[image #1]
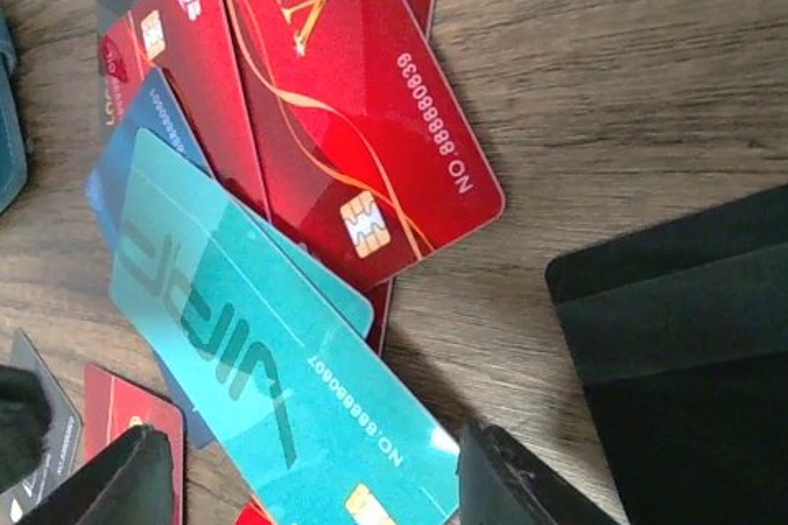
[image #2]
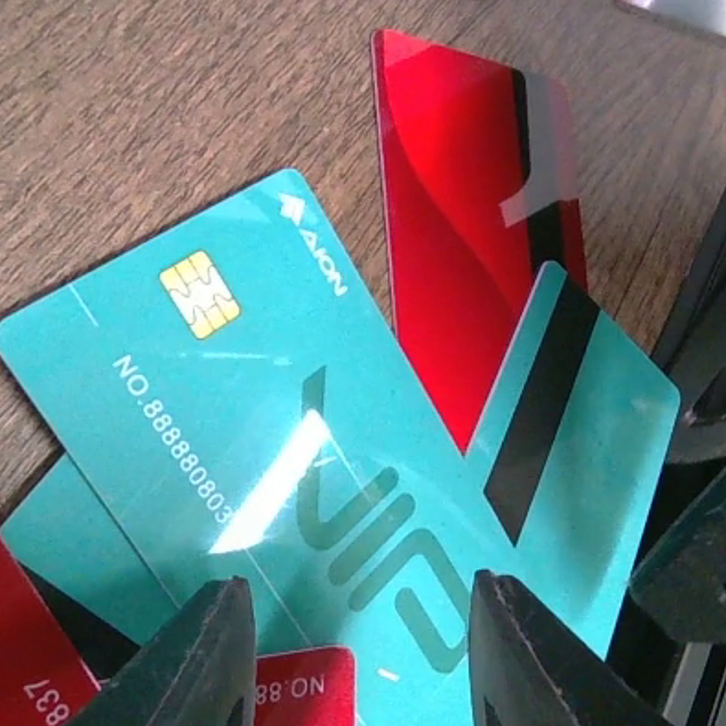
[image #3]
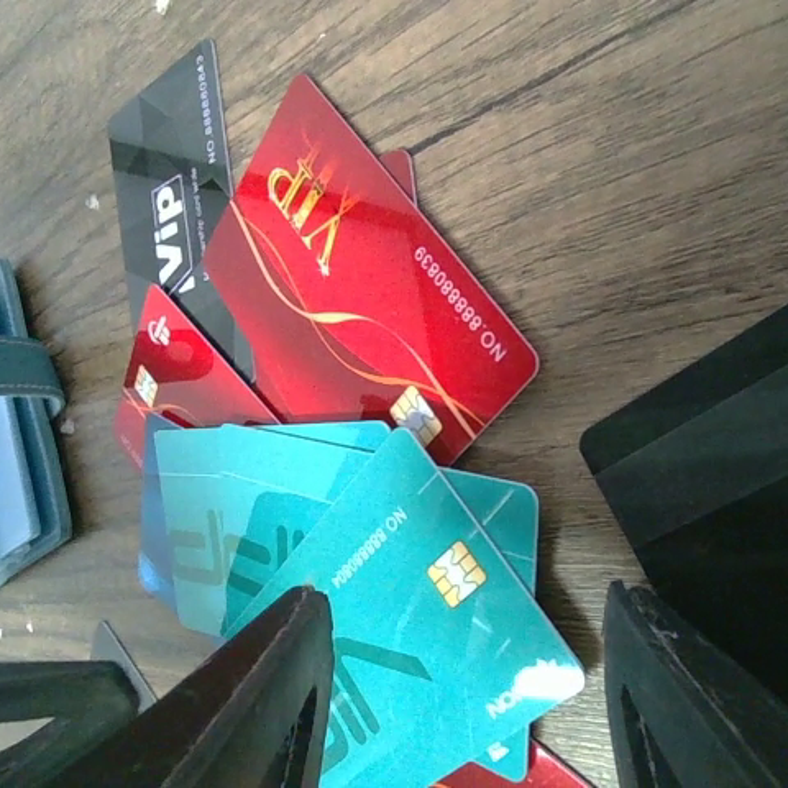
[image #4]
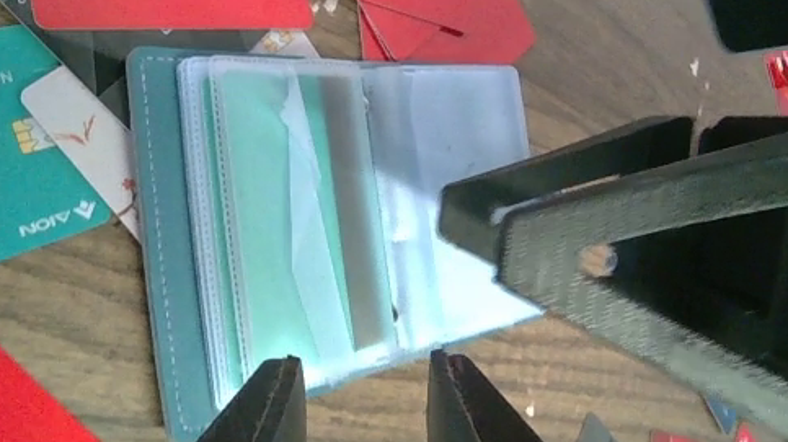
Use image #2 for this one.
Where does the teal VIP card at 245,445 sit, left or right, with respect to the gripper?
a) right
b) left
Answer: b
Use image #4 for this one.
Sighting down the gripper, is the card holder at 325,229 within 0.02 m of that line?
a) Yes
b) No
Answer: b
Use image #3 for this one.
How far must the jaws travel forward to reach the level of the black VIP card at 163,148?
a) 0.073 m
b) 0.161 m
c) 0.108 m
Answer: c
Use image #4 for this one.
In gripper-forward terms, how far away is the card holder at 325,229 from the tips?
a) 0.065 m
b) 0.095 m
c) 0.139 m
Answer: b
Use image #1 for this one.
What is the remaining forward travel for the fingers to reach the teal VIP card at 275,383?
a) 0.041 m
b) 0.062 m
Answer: a
